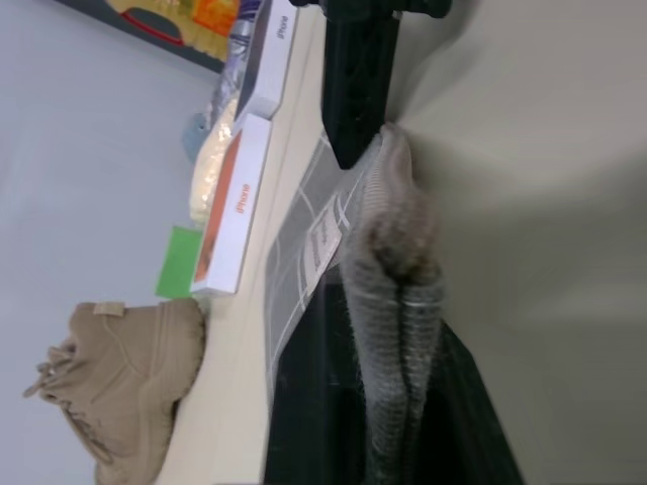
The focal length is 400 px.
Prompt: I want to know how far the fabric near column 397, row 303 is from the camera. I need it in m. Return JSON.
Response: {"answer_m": 0.058}

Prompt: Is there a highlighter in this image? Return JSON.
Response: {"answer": false}

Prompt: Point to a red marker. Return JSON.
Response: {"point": null}

